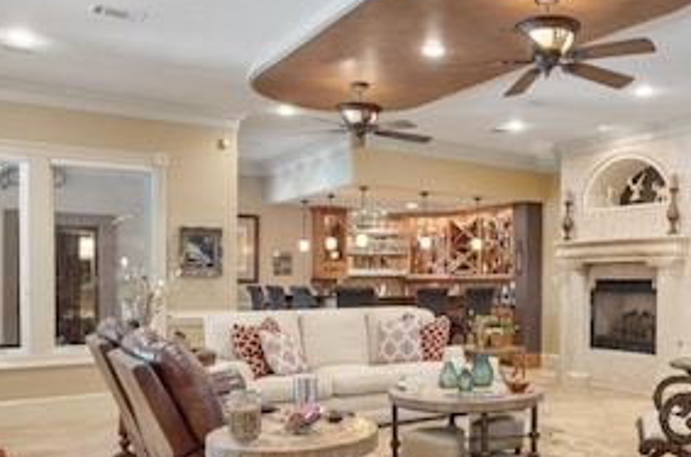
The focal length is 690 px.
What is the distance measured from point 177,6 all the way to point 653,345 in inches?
220

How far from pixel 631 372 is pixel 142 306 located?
4998 millimetres

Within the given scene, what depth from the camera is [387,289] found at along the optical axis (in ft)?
41.8

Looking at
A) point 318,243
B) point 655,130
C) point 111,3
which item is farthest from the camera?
point 318,243

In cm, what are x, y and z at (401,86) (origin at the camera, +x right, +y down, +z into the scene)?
(48, -110, 560)

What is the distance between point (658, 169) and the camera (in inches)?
277

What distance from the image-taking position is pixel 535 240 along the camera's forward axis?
939cm

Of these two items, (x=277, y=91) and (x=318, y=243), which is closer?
(x=277, y=91)

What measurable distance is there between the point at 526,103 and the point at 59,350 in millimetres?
4781

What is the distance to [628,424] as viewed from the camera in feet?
18.1

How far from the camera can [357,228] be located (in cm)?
977

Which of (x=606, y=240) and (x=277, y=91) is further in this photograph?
(x=606, y=240)

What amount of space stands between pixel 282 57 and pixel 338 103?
103 cm

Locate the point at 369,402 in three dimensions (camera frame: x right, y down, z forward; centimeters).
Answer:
(22, 142, 563)

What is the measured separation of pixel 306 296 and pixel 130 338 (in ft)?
24.9

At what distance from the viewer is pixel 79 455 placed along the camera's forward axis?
5293 mm

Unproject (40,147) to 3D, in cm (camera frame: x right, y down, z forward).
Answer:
(-253, -66, 680)

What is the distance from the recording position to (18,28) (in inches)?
207

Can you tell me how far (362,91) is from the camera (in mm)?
5783

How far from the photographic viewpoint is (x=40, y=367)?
6.64 m

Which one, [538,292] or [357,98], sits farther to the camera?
[538,292]

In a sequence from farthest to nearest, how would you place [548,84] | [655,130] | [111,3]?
[655,130], [548,84], [111,3]

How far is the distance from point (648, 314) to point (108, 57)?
5.74 metres
